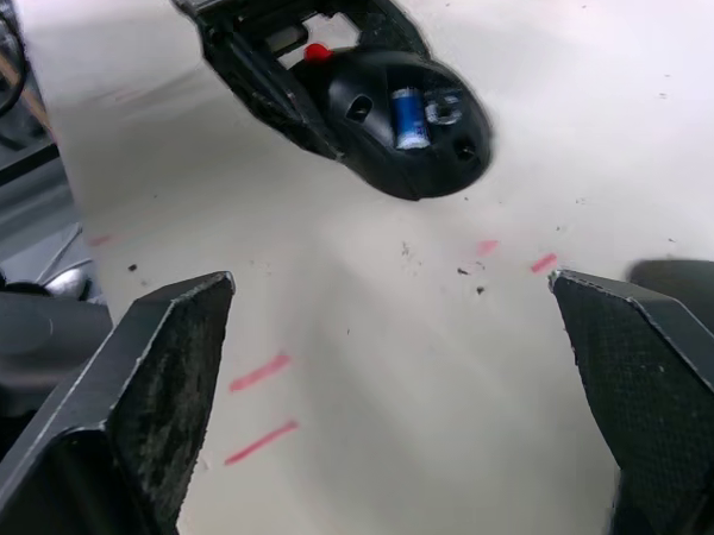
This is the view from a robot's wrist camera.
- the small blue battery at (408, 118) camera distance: 17.6 centimeters
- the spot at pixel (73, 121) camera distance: 24.5 centimeters
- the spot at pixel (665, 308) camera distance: 7.4 centimeters
